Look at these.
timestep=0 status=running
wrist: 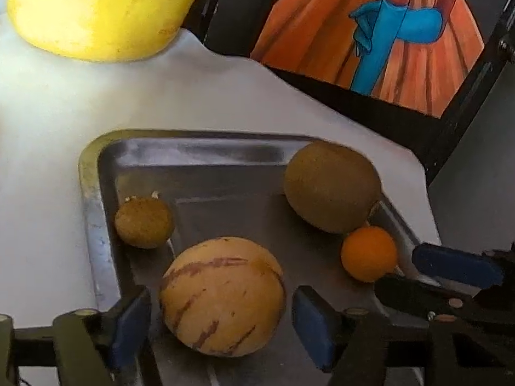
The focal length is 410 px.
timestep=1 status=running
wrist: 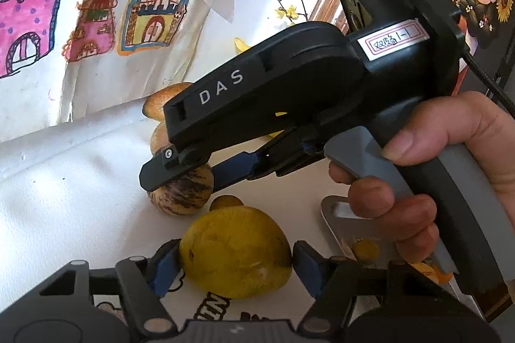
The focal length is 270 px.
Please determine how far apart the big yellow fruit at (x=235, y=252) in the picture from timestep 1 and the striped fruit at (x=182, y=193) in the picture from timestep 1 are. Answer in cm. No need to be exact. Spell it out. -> Six centimetres.
